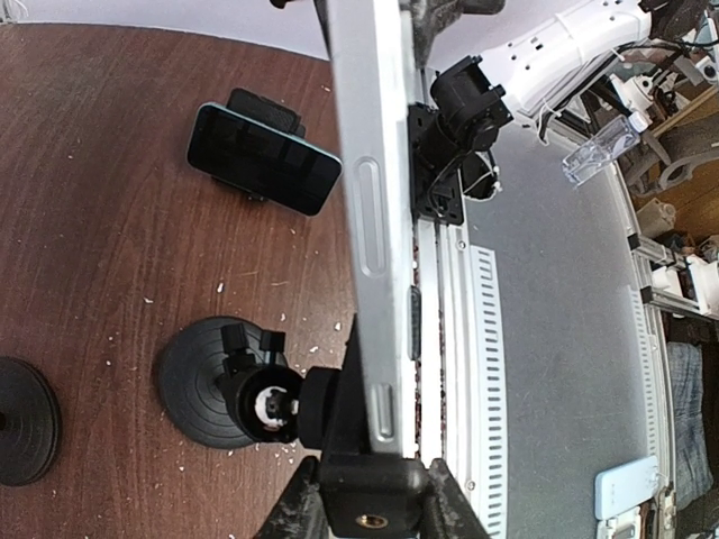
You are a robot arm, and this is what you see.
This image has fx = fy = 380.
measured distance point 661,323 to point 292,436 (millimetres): 763
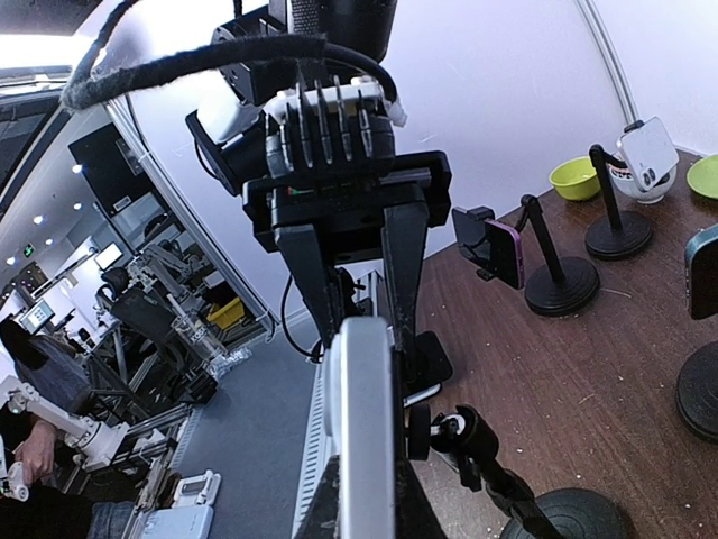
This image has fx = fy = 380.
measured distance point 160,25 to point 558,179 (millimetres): 884
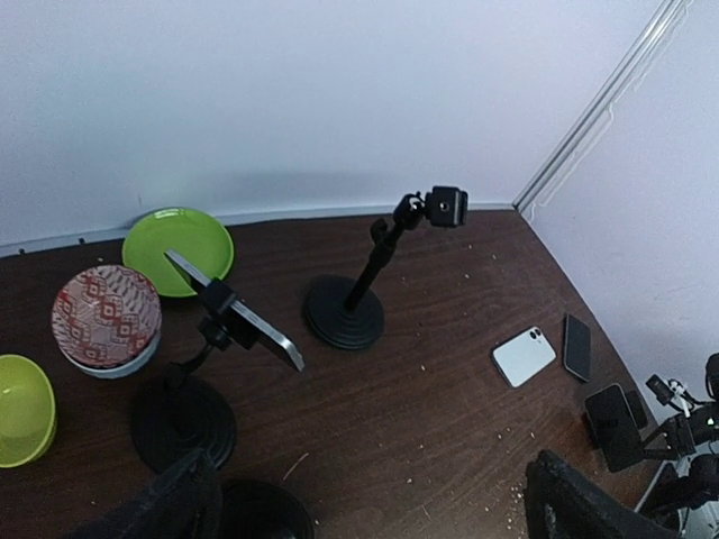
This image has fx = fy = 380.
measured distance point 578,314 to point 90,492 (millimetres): 882
